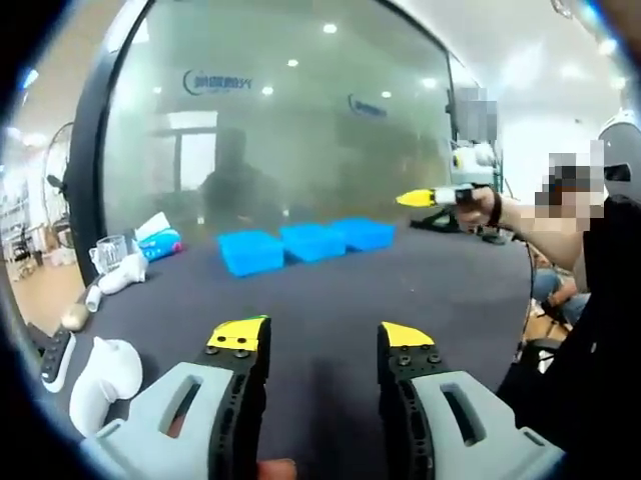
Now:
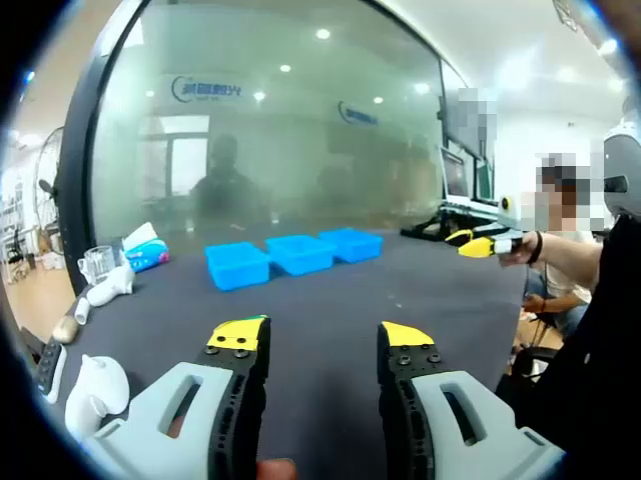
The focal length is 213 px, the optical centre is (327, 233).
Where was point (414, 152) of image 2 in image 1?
[423, 145]
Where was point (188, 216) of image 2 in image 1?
[198, 210]
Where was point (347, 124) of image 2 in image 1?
[356, 117]
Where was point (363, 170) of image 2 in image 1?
[372, 163]
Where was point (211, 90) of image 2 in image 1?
[223, 83]
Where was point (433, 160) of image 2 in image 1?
[442, 153]
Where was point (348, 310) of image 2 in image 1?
[360, 297]
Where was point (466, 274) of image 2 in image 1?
[475, 264]
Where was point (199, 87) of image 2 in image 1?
[211, 80]
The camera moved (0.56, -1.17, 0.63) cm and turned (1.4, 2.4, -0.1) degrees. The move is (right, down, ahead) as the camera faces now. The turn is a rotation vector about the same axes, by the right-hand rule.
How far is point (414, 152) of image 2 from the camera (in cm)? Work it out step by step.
In image 1: (423, 145)
Lens distortion: too large to triangulate
Estimated depth ≈ 110.1 cm
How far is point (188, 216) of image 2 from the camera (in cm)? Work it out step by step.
In image 1: (198, 210)
Lens distortion: too large to triangulate
Estimated depth ≈ 54.1 cm
